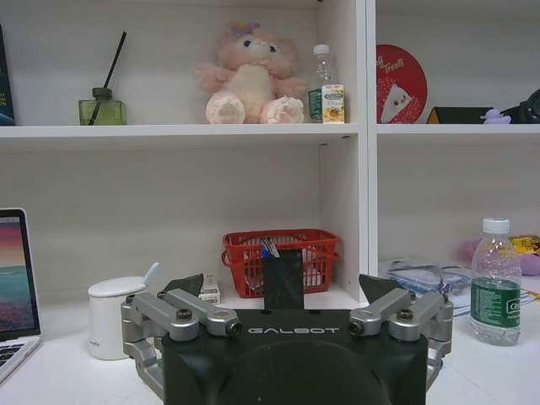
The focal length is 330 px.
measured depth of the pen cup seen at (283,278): 57.3 cm
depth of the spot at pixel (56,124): 74.7 cm
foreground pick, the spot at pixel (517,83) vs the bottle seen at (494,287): the bottle seen at (494,287)
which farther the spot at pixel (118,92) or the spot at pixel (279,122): the spot at pixel (118,92)
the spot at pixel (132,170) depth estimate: 79.0 cm
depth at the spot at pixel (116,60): 74.5 cm
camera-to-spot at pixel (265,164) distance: 83.8 cm
